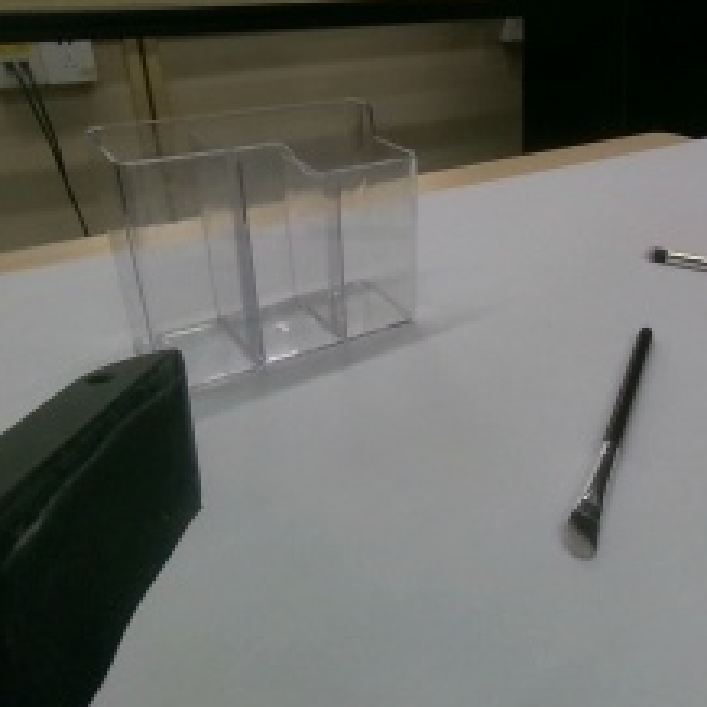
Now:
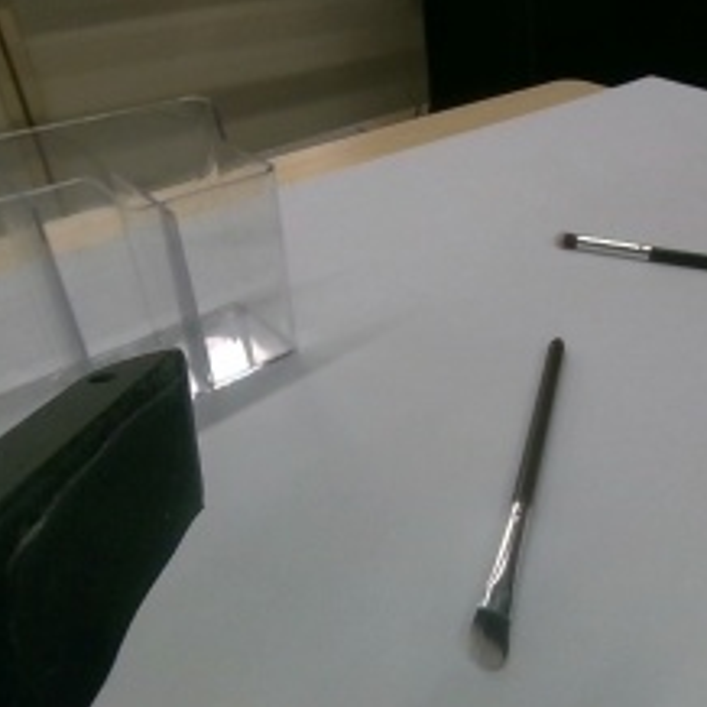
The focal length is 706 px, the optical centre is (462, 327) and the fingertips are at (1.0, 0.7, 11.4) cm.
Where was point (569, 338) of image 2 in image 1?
[657, 329]
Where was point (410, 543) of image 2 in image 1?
[513, 464]
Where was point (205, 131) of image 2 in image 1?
[361, 127]
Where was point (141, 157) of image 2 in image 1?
[307, 144]
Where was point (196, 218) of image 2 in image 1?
[348, 201]
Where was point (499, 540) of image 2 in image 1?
[592, 466]
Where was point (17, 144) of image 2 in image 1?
[218, 123]
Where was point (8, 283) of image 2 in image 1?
[191, 247]
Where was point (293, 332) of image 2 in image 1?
[413, 306]
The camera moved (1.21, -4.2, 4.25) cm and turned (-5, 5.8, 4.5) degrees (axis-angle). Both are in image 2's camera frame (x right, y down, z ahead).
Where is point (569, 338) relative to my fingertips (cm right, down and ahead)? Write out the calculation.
In image 1: (657, 329)
Lens distortion: small
With the camera's turn undone = (657, 329) rotated by (5, -5.8, -4.5) degrees = (580, 256)
Disparity in y = 256 - 338 = -82 px
Pixels from centre = 256 - 327 = -71 px
Depth = (focal length × move down - pixels from centre × move ahead) / disparity = (706 × (-4.2) - (-71) × 4.25) / (-82) = (-2965.2 - (-301.75)) / (-82) = -2663.45 / (-82) = 32.5 cm
Right of the camera = (x - centre x) × depth / focal length = (569 - 462) × 32.5 / 706 = 4.9 cm
Down from the camera = (y - centre y) × depth / focal length = (338 - 327) × 32.5 / 706 = 0.5 cm
Offset = (right, down, depth) - fingertips = (4.9, 0.5, 32.5) - (1.0, 0.7, 11.4) = (3.9, -0.2, 21.1) cm
Between the fingers? no
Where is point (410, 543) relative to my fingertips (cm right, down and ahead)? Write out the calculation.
In image 1: (513, 464)
Lens distortion: small
With the camera's turn undone = (513, 464) rotated by (5, -5.8, -4.5) degrees = (449, 399)
Disparity in y = 399 - 543 = -144 px
Pixels from centre = 399 - 327 = 72 px
Depth = (focal length × move down - pixels from centre × move ahead) / disparity = (706 × (-4.2) - 72 × 4.25) / (-144) = (-2965.2 - 306) / (-144) = -3271.2 / (-144) = 22.7 cm
Right of the camera = (x - centre x) × depth / focal length = (410 - 462) × 22.7 / 706 = -1.7 cm
Down from the camera = (y - centre y) × depth / focal length = (543 - 327) × 22.7 / 706 = 6.9 cm
Offset = (right, down, depth) - fingertips = (-1.7, 6.9, 22.7) - (1.0, 0.7, 11.4) = (-2.7, 6.2, 11.3) cm
Between the fingers? no
